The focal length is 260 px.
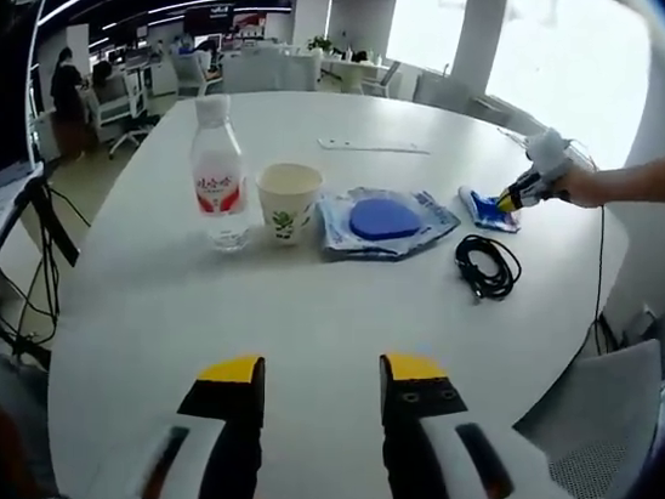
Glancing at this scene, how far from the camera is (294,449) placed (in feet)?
0.51

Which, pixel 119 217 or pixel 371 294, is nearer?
pixel 371 294

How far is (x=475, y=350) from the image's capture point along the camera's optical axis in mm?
238

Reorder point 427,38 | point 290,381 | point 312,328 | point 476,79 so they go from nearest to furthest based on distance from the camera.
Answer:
point 290,381 → point 312,328 → point 476,79 → point 427,38

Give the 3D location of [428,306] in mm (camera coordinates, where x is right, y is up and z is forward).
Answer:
(111, -65, 274)

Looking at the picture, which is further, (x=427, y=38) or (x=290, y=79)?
(x=427, y=38)

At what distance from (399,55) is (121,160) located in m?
4.39

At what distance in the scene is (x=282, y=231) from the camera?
292 mm

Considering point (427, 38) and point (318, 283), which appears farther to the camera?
point (427, 38)

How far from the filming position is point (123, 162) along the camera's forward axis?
1.83m

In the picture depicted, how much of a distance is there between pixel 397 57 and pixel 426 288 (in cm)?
471.2

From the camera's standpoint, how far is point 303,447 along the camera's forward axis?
0.16m

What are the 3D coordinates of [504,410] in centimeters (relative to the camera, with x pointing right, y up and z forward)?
(18.5, -17.2, 18.5)

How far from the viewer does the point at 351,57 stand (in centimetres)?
279.8

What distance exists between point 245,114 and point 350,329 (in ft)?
2.25

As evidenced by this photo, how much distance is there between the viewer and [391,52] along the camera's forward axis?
3512mm

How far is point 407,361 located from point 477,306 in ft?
0.76

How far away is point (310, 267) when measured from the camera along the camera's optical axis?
29.2 centimetres

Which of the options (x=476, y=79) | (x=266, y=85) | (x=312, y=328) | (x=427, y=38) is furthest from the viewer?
(x=427, y=38)

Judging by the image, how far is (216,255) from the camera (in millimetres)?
283

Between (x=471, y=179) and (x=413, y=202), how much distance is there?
272 millimetres

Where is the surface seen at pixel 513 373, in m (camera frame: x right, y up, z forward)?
(0.213, -0.145, 0.217)

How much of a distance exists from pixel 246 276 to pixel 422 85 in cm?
238.2
